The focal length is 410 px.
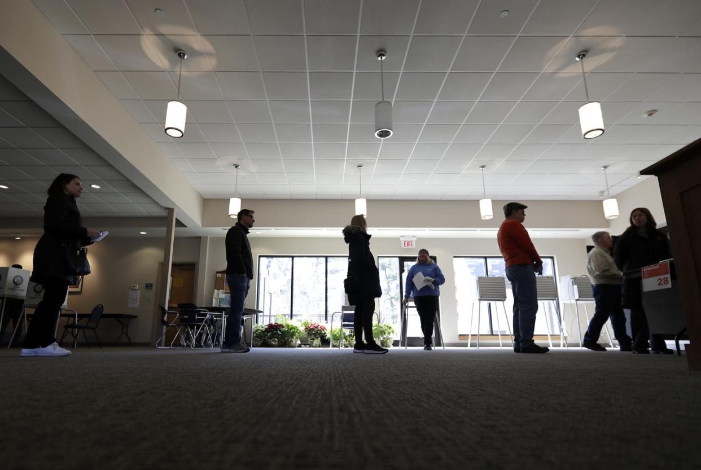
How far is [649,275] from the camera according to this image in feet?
8.40

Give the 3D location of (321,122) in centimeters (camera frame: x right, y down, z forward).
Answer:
(-37, -145, 532)

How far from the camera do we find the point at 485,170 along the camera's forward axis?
6.95 m

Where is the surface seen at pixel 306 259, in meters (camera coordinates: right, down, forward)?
(-0.96, 0.55, 9.07)

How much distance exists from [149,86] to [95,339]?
643 centimetres

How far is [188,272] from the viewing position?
8.82m

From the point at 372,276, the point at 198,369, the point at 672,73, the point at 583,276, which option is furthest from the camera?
the point at 583,276

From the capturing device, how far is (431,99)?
4.81 meters

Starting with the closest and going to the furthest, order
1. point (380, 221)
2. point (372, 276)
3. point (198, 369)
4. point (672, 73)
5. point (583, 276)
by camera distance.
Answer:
point (198, 369)
point (372, 276)
point (672, 73)
point (583, 276)
point (380, 221)

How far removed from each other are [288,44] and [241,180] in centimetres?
373

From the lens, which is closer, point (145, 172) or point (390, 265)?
point (145, 172)

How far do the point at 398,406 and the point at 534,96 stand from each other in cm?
486

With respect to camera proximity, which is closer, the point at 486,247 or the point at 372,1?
the point at 372,1

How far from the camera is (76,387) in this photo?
111 centimetres

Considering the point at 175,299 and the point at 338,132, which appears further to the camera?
the point at 175,299

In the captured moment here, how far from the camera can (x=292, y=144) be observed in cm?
594

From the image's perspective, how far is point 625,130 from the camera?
18.4 ft

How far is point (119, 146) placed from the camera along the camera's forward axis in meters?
4.85

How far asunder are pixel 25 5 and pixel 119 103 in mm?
1601

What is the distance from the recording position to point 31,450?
496mm

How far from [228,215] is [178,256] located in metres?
1.79

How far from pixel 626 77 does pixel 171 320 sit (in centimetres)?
867

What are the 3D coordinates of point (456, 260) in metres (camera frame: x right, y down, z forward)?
(2.36, 0.57, 9.20)
